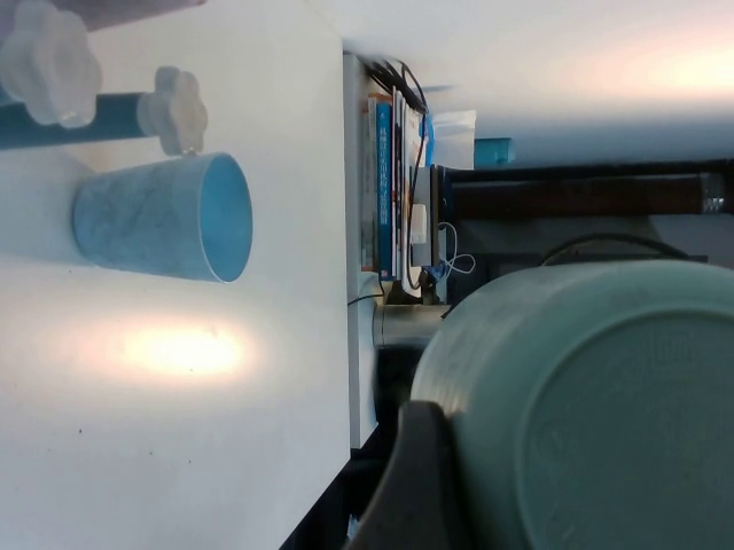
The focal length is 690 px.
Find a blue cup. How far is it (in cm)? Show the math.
Pixel: (174, 218)
Opposite edges: (73, 217), (251, 217)
Apparent size = 251 - 73 = 178 px
Physical size ≈ 11.0 cm
Distance from the camera = focal length · physical size / apparent size = 690 · 11.0 / 178 = 42.6 cm
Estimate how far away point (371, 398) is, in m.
1.201
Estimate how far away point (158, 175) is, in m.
0.415
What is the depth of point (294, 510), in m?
0.793
